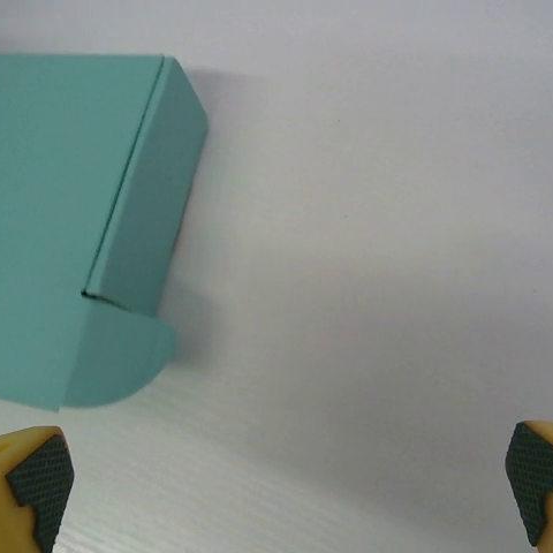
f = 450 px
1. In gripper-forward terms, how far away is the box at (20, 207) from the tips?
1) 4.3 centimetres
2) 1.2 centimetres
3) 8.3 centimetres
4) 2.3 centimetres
3
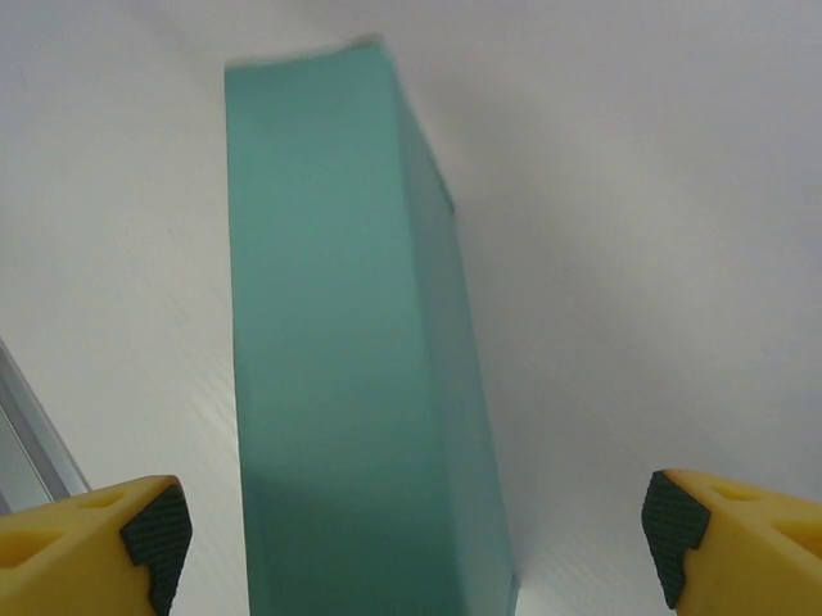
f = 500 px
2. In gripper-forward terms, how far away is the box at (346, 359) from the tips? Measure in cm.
1.2 centimetres.
